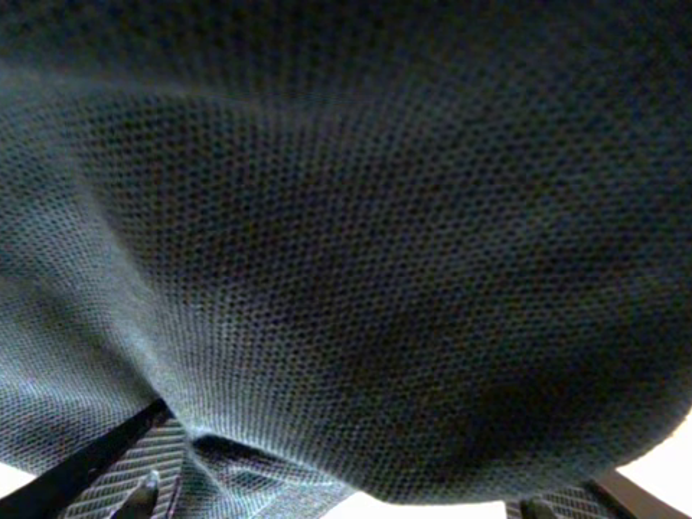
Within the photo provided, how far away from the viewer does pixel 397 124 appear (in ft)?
0.18

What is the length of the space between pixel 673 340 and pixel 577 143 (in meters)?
0.03

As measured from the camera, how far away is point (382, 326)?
0.221 feet

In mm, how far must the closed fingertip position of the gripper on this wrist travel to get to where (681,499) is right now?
109

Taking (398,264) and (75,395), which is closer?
(398,264)

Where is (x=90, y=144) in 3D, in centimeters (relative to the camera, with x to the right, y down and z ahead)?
(-3.3, -1.5, 6.1)

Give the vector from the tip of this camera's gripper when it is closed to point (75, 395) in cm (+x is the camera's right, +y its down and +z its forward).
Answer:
(-5.5, -0.6, 0.2)

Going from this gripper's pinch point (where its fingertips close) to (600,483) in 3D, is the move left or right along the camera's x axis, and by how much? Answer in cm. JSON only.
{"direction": "right", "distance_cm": 3.5}

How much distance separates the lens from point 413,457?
0.07 metres

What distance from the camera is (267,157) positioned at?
0.189 feet

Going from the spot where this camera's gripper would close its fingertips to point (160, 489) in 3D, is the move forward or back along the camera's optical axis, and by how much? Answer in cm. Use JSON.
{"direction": "back", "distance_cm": 2.6}

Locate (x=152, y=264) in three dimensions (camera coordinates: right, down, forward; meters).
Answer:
(-0.027, 0.001, 0.066)

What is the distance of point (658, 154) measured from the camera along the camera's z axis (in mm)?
56

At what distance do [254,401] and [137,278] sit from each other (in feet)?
0.08

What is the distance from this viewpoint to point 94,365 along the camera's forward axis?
0.09m

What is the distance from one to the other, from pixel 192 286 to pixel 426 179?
0.04m

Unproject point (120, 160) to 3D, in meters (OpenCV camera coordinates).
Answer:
(-0.029, -0.013, 0.060)

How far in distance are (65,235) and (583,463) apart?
8.5 centimetres

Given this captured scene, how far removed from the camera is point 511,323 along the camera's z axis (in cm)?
6.6

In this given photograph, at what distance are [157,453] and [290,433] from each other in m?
0.02

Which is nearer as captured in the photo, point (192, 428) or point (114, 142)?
point (114, 142)

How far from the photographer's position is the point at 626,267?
2.45 inches

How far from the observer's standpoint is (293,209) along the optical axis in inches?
2.37

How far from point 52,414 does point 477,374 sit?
0.09m
